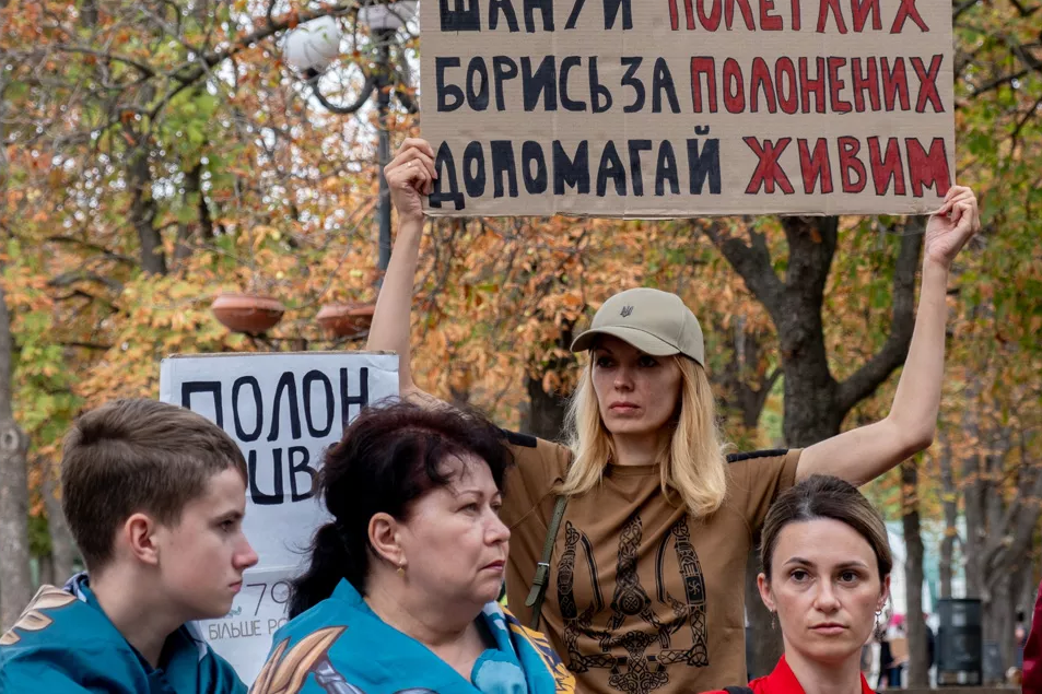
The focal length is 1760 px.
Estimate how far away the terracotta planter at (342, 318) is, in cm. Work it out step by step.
Edges: (316, 320), (371, 320)
True size ≈ 33.5 cm
Size in the image = 371 - 316 = 55 px
Depth = focal length · true size / size in the image = 1760 · 33.5 / 55 = 1072.0 cm
